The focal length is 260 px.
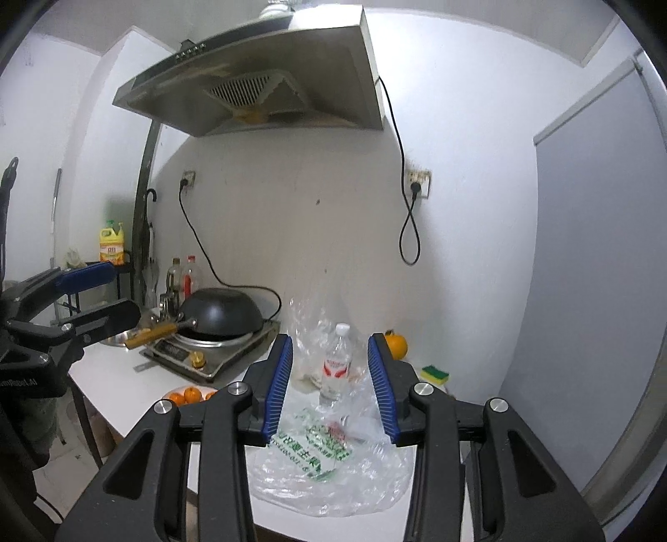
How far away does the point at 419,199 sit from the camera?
31.05 inches

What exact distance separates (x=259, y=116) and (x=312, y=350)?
0.759m

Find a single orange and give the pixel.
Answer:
(396, 345)

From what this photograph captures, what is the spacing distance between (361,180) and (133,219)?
116.9 cm

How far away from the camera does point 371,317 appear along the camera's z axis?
0.864 meters

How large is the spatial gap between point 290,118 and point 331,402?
96.2 cm

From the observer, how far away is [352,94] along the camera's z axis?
23.41 inches

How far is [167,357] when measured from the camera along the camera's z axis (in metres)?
0.555

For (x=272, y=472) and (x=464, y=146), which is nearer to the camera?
(x=272, y=472)

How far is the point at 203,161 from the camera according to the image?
1001 mm

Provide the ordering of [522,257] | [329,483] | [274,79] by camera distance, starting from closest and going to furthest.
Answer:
[329,483]
[274,79]
[522,257]

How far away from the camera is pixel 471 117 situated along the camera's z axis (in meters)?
0.703

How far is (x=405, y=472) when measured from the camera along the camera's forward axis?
333 mm

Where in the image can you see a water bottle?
[336,362]

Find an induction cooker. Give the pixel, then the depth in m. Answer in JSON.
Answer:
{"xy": [221, 358], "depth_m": 0.597}

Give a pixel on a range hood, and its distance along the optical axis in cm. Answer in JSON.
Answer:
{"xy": [267, 83], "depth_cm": 61.1}

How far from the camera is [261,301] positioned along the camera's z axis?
3.178 ft

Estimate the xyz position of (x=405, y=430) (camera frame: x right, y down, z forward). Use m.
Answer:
(0.022, 0.047, 0.064)

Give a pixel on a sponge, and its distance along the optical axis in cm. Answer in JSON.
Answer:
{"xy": [435, 373], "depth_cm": 75.8}

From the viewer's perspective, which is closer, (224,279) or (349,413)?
(349,413)

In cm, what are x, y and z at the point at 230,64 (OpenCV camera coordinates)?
(-26.4, -55.0, 47.4)

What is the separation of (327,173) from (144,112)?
78.2 centimetres
